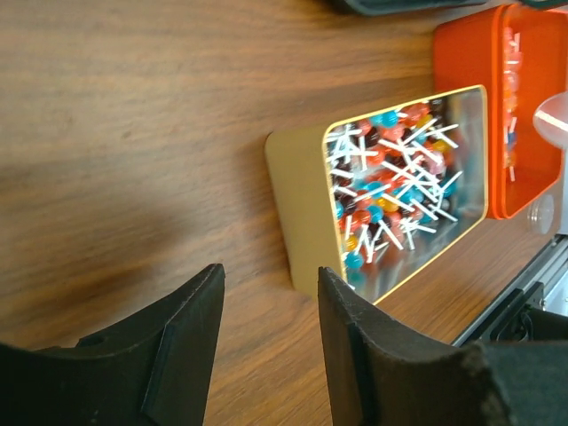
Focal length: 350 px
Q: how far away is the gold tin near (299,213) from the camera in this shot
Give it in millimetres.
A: 203 mm
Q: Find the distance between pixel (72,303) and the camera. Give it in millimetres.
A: 153 mm
